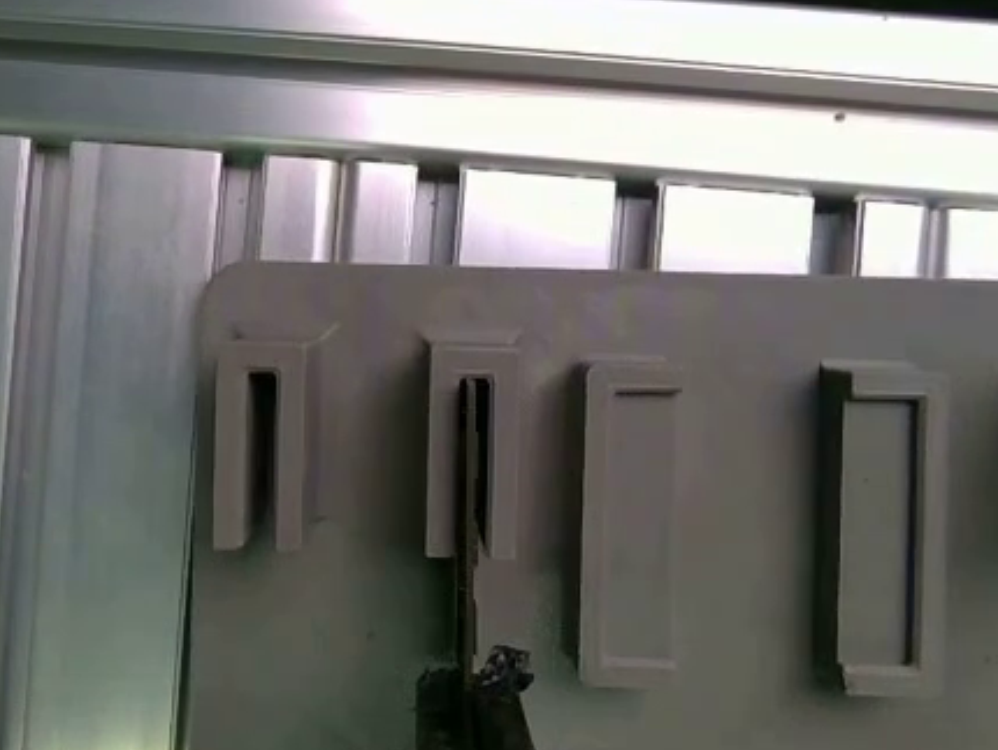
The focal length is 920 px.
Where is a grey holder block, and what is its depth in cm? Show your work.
Position in the image: (883, 409)
Endpoints: (880, 695), (884, 363)
Span in the image = sqrt((884 - 880)^2 + (695 - 363)^2) = 332 px
True span: about 6.1 cm
Depth = focal length * true span / span in the image = 920 * 6.1 / 332 = 16.9 cm
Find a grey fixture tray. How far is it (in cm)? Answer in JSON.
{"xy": [780, 572], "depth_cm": 17.7}
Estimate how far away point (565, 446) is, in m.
0.177
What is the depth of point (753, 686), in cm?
17.8
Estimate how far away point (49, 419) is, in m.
0.185
